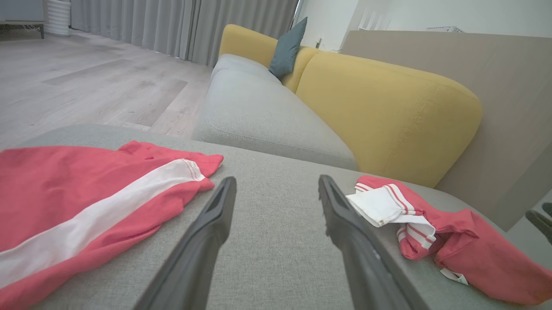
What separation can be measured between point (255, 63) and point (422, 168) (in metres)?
2.019

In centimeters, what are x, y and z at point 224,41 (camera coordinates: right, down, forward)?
(-62.9, -150.0, 253.9)

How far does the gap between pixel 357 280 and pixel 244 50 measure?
9.580ft

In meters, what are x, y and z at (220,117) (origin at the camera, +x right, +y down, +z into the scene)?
(-0.170, -0.142, 0.641)

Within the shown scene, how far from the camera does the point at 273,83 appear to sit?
1435mm

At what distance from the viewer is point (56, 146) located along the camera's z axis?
0.736ft

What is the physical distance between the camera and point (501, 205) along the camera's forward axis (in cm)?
64.4

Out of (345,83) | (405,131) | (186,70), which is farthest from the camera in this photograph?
(186,70)

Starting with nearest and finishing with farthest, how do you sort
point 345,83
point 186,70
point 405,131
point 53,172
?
point 53,172, point 405,131, point 345,83, point 186,70

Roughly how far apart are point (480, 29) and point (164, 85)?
218.8 centimetres

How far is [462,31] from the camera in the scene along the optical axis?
106.9 cm

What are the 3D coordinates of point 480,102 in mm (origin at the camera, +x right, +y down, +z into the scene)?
(680, -207, 672)

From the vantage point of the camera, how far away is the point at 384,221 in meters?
0.297

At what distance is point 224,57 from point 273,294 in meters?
2.317

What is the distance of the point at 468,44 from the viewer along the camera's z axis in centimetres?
79.5

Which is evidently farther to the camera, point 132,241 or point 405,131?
point 405,131

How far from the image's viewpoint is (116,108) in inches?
47.17

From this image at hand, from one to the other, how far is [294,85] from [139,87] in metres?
1.210

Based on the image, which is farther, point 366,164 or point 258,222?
point 366,164

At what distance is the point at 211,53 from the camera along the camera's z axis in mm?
3267

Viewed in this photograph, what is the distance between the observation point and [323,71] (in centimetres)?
125.0

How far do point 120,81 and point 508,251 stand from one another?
2.142m

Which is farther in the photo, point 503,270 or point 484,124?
point 484,124
